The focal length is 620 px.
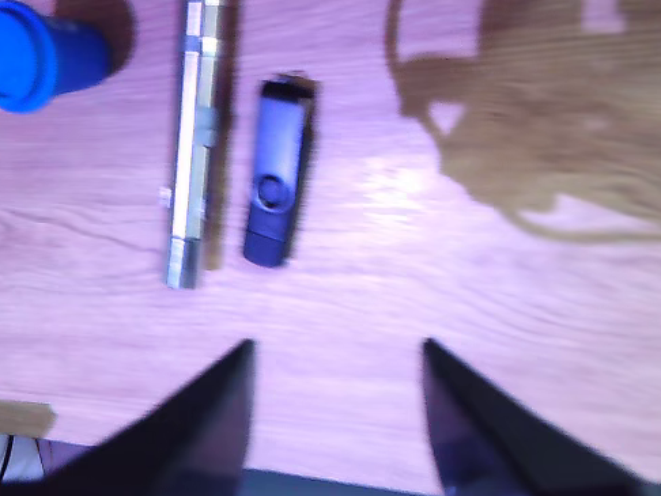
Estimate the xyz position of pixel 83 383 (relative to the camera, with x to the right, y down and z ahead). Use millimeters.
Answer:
(-119, 65, 301)

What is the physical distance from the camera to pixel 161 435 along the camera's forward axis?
91mm

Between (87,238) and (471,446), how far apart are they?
21.9 cm

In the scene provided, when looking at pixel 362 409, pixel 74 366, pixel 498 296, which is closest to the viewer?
pixel 498 296

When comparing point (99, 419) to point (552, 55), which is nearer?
point (552, 55)

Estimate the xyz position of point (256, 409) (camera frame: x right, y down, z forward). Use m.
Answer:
(-0.032, 0.070, 0.271)

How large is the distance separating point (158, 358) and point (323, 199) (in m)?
0.112

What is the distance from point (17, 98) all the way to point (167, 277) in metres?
0.084

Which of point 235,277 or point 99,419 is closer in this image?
point 235,277

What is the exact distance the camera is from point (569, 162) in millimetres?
200

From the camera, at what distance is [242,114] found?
23.2 cm

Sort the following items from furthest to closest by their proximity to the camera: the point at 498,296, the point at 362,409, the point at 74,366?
the point at 74,366 → the point at 362,409 → the point at 498,296

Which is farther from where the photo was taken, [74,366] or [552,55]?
[74,366]

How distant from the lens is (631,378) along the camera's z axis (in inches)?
8.44

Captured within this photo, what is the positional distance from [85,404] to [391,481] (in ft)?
0.499

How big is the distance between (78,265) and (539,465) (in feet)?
0.796

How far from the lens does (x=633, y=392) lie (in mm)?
216

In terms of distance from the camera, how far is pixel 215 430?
10.1cm

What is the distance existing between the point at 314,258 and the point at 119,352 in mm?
112

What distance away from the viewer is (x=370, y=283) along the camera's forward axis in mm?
235

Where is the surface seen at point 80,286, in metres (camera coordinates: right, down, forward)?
(-0.114, 0.017, 0.283)

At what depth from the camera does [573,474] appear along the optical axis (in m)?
0.080

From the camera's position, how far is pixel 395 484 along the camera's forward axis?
0.259m
